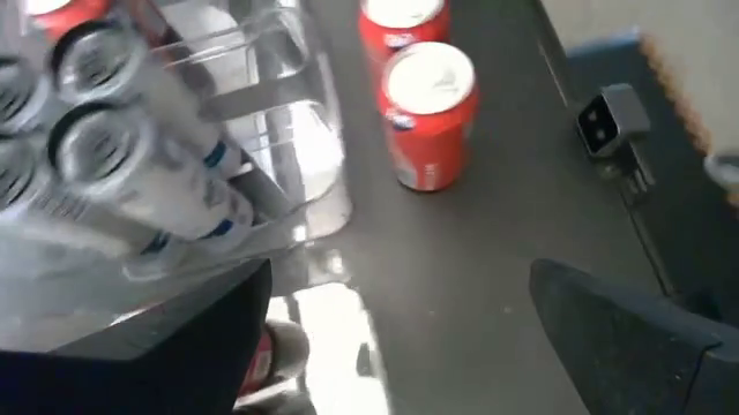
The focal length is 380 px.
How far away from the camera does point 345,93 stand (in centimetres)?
38.3

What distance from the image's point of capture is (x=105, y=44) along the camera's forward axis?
9.07 inches

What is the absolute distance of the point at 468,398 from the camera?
286 mm

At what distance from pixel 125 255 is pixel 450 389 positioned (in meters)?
0.269

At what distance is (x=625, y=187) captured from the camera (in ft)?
1.031

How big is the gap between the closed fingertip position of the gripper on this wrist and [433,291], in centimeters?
21.3

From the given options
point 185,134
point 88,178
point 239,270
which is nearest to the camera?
point 239,270

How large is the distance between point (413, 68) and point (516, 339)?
0.218 metres

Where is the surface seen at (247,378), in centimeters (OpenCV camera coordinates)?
(-9.7, 12.9, 28.7)

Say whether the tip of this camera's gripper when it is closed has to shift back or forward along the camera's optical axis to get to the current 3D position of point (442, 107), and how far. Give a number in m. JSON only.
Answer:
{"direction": "forward", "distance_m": 0.119}

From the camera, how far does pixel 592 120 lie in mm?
313

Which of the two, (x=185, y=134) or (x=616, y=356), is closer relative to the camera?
(x=616, y=356)

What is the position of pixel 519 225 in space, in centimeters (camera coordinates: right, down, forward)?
(12.5, 1.2, 31.9)

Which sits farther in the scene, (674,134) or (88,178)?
(674,134)

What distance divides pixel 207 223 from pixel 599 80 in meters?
0.371

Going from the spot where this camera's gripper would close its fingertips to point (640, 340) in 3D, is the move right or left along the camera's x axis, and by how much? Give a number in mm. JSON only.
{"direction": "right", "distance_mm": 39}

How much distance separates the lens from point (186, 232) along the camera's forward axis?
0.881ft

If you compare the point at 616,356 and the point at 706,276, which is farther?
the point at 706,276

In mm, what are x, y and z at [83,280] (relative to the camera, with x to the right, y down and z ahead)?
(-281, 67, 359)

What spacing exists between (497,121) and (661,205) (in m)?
0.153

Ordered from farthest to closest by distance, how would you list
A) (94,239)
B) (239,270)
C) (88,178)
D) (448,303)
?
(448,303), (94,239), (88,178), (239,270)

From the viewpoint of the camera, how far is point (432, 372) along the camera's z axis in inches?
11.59

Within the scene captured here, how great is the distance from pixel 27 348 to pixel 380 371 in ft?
1.091

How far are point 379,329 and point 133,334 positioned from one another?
263 mm

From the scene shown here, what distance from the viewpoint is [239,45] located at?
42.1 centimetres

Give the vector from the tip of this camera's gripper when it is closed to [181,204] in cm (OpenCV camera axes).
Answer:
(-13.5, -2.4, 13.5)

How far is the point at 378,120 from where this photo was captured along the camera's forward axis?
36.8 centimetres
